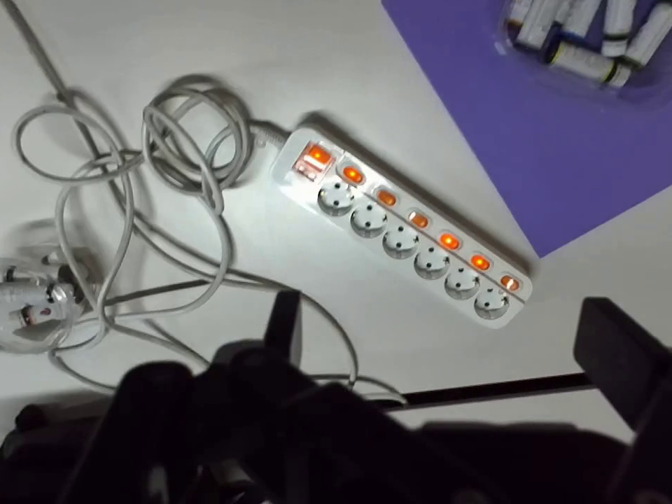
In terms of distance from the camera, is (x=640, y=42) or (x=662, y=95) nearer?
(x=640, y=42)

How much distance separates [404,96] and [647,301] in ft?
1.240

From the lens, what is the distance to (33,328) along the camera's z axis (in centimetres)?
61.5

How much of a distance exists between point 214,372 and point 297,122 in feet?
1.503

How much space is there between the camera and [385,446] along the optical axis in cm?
8.2

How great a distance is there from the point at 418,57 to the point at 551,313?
1.114ft

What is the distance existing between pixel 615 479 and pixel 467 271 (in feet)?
1.639

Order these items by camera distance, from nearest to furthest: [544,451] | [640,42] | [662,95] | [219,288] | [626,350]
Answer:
[544,451], [626,350], [640,42], [662,95], [219,288]

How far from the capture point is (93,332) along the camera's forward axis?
25.95 inches

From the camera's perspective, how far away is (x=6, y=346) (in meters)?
0.615

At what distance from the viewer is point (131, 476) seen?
3.19 inches

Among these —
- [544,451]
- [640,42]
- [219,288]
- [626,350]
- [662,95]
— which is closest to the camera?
[544,451]

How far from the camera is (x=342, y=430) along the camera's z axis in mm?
86

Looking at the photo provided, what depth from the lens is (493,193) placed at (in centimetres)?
56.2

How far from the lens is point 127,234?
1.871 ft

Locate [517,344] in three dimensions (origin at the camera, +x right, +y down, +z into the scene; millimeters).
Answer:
(227, 116, 636)

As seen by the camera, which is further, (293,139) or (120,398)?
(293,139)

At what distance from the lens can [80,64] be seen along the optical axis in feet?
1.758

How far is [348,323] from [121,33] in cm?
40.3

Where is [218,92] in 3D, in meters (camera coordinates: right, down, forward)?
(-0.123, -0.166, 0.538)

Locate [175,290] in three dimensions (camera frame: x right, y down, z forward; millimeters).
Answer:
(-196, 48, 631)

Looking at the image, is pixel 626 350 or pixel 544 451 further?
pixel 626 350

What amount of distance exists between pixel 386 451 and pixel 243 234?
1.754 ft
